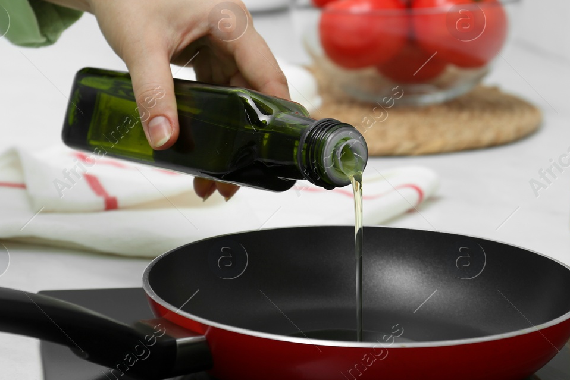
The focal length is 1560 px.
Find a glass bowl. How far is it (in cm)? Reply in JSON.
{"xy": [417, 53], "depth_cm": 126.3}
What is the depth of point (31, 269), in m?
0.910
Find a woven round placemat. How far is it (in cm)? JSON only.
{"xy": [435, 121], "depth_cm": 124.7}
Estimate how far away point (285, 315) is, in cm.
85.2
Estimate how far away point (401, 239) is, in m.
0.867
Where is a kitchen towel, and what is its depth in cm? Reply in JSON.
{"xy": [116, 222], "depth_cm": 93.8}
